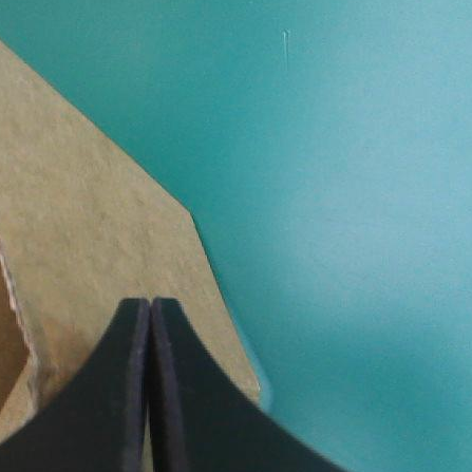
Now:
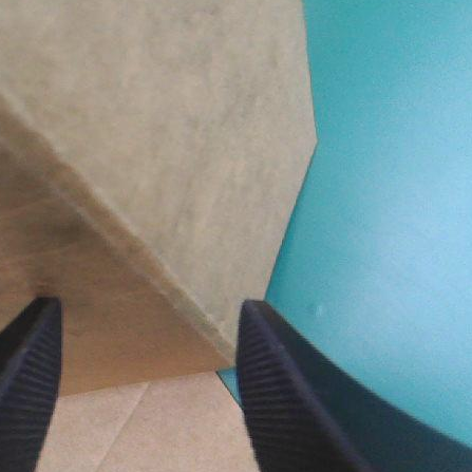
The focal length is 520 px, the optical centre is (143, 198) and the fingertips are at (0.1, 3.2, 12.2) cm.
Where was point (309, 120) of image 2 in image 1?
[177, 206]
